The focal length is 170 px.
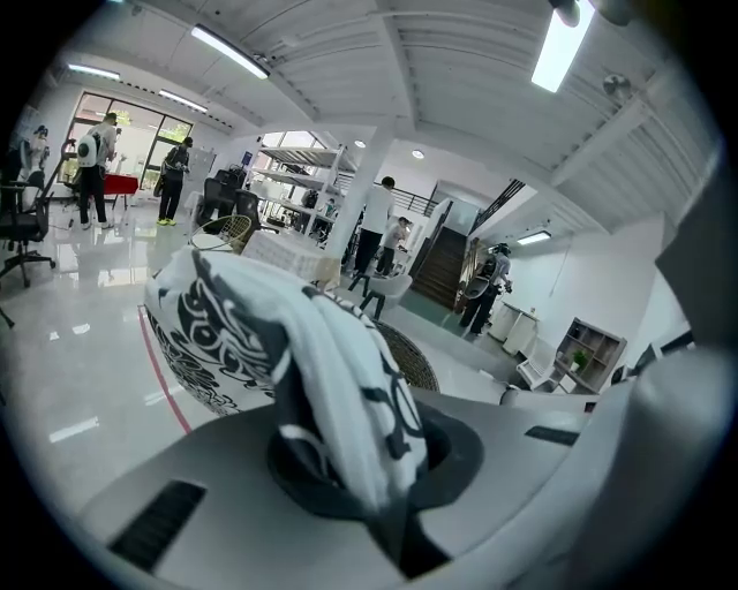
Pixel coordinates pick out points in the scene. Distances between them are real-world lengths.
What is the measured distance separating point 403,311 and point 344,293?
47.42 inches

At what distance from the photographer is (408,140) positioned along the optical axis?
6.595 ft

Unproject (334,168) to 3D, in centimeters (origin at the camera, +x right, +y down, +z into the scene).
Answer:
(-38.9, -149.1, 183.2)

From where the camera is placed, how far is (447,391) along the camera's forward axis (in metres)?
1.403

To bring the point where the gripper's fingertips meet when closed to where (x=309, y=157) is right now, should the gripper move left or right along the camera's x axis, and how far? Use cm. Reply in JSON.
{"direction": "left", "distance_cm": 87.3}

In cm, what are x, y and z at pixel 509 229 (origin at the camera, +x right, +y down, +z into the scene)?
(348.2, -152.3, 344.6)

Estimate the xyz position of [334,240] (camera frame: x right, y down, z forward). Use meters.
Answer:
(-0.448, -0.719, 2.346)

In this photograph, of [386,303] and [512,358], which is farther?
[512,358]

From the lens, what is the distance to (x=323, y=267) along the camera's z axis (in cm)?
145.0

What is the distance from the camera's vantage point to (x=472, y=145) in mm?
1640

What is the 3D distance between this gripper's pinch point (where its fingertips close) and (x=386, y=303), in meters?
1.077

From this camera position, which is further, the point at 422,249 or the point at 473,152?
the point at 422,249

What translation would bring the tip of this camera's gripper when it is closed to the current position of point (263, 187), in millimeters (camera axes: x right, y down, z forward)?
(-1633, -1698, 2144)

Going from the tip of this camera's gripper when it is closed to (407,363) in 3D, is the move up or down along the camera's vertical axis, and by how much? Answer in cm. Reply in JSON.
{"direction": "down", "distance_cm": 16.8}

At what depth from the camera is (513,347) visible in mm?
2348

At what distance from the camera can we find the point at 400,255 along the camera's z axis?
4188 millimetres

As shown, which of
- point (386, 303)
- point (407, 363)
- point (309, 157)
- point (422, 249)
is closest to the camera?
point (407, 363)

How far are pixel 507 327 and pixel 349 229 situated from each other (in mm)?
3326

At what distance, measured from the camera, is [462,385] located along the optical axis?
1.571m

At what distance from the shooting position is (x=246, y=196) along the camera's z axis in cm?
151.9

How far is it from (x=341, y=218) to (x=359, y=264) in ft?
2.327

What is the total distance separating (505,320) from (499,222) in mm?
2251

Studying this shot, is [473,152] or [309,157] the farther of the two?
[309,157]

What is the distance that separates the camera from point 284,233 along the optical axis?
2.032 m

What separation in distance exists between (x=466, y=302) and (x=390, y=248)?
6.968 ft

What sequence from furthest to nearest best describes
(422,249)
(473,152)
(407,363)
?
(422,249)
(473,152)
(407,363)

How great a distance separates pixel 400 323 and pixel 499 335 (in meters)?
2.212
